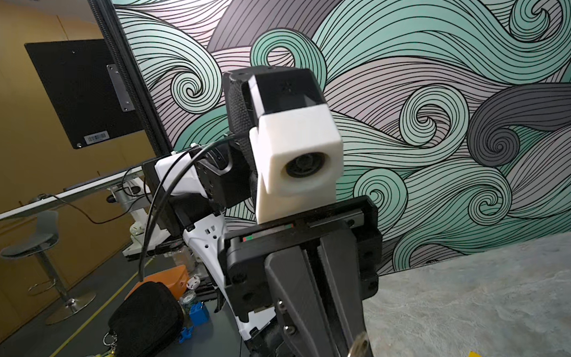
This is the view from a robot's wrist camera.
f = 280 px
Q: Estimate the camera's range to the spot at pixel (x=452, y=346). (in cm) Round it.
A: Around 46 centimetres.
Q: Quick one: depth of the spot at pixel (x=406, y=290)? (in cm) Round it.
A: Around 65 centimetres.
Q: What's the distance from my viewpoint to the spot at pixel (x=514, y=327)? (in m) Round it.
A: Around 0.45 metres.
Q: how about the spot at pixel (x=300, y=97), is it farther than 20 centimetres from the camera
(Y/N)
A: N.
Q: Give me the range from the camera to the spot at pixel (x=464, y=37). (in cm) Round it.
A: Around 55 centimetres.
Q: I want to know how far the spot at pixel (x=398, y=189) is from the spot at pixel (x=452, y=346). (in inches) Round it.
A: Around 13 inches.
